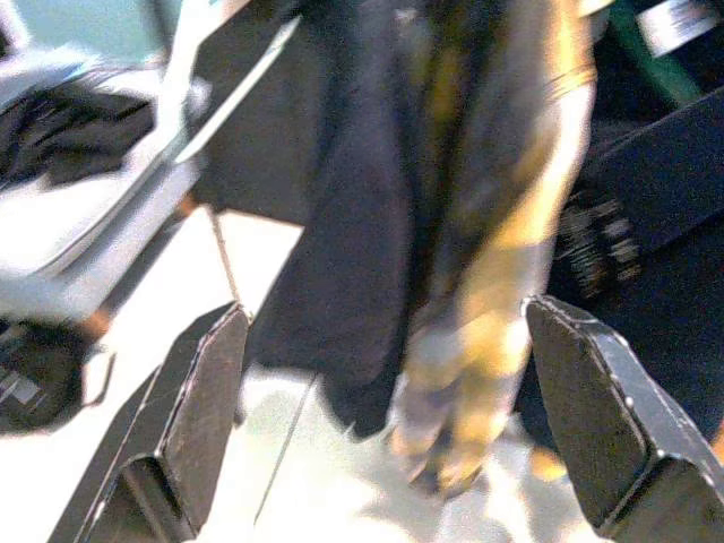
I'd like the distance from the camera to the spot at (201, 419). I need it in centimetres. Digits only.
8.0

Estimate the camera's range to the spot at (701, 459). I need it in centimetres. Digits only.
6.3

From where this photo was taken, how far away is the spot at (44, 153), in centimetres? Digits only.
79.1

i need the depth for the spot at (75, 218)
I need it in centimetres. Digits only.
77.0

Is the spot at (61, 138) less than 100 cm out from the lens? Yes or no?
yes

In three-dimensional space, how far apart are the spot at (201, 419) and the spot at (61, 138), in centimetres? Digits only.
90.4

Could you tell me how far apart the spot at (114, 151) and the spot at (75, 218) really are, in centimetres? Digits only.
14.4

